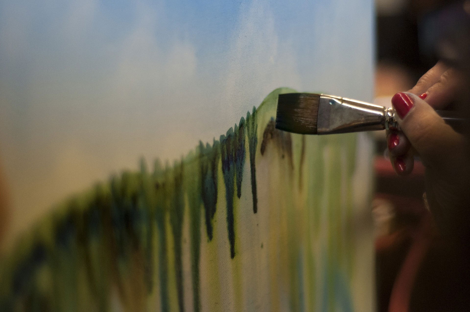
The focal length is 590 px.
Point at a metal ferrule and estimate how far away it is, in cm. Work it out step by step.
Position in the image: (351, 116)
Opposite edges: (318, 114), (394, 119)
Size in the image = √((394 − 318)² + (119 − 114)²) = 76 px
Real size ≈ 4.5 cm
Depth = focal length × real size / size in the image = 590 × 4.5 / 76 = 34.9 cm
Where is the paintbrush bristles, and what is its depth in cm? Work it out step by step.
Position in the image: (298, 113)
Opposite edges: (276, 117), (317, 108)
Size in the image = √((317 − 276)² + (117 − 108)²) = 42 px
Real size ≈ 2.5 cm
Depth = focal length × real size / size in the image = 590 × 2.5 / 42 = 35.1 cm
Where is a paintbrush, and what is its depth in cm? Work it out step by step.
Position in the image: (338, 115)
Opposite edges: (277, 111), (463, 120)
Size in the image = √((463 − 277)² + (120 − 111)²) = 186 px
Real size ≈ 11.0 cm
Depth = focal length × real size / size in the image = 590 × 11.0 / 186 = 34.9 cm
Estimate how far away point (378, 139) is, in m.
0.42
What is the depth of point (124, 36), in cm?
25.6
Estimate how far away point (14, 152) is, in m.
0.23
